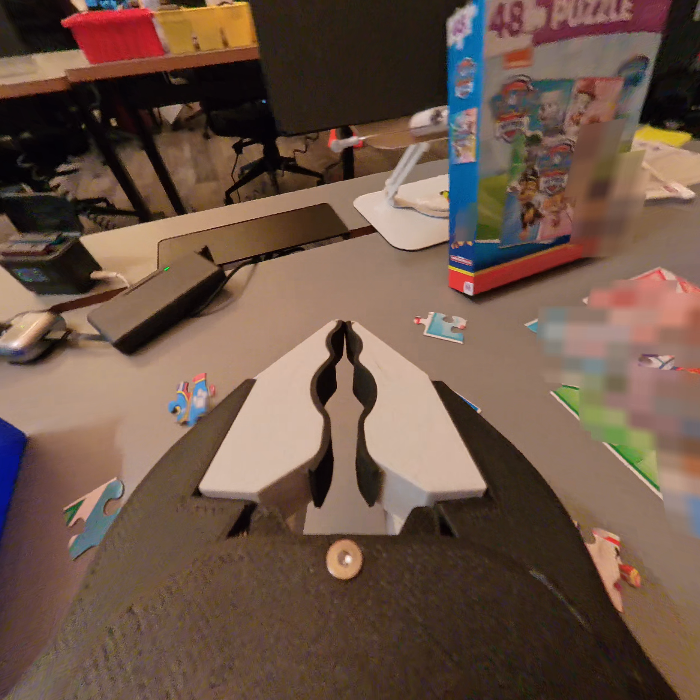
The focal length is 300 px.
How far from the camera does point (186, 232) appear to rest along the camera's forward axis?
0.444 metres

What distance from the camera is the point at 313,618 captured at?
0.043m

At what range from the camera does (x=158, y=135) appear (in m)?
3.059

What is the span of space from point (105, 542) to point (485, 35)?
12.83 inches

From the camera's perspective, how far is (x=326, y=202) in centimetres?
48.2

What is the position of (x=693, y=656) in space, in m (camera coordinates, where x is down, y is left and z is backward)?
(0.154, -0.173, -0.149)

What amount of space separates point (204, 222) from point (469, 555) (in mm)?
523

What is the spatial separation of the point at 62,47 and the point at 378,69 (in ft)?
8.126

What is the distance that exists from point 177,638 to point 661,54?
573 mm

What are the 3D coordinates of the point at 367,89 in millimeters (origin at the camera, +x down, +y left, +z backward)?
(-217, -15, -255)

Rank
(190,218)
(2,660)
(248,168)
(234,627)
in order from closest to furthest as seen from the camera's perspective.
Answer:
(234,627), (2,660), (190,218), (248,168)

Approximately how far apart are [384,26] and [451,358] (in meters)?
0.274

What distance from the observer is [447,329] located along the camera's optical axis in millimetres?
299

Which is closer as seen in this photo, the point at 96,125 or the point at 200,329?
the point at 200,329

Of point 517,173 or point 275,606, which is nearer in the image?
point 275,606

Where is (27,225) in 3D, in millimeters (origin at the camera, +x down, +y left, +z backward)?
(-144, 373, -354)

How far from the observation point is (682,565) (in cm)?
17.2

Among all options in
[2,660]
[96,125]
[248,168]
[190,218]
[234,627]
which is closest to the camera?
[234,627]

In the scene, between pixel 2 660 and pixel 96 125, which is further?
pixel 96 125

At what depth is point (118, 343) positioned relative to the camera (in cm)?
28.2

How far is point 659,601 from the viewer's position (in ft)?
0.535

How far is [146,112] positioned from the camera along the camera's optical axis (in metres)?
3.162

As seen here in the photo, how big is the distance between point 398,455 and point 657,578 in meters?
0.217
